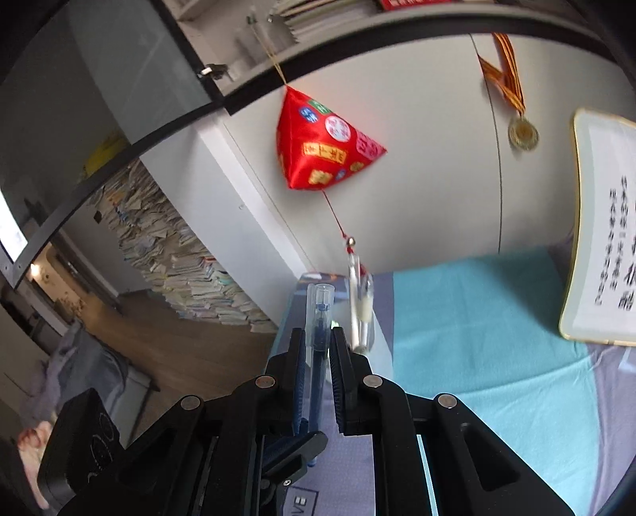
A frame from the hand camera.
The distance from the camera to the spot at (234, 204) exceeds that to the spot at (320, 174) by 0.187 m.
The distance from the camera to the spot at (434, 182) exceeds that to the spot at (276, 344) by 0.077 m.
The distance from the camera to the spot at (245, 128) exceeds that to the spot at (337, 112) by 0.062 m.
The spot at (457, 187) sits 0.417 m from the camera.
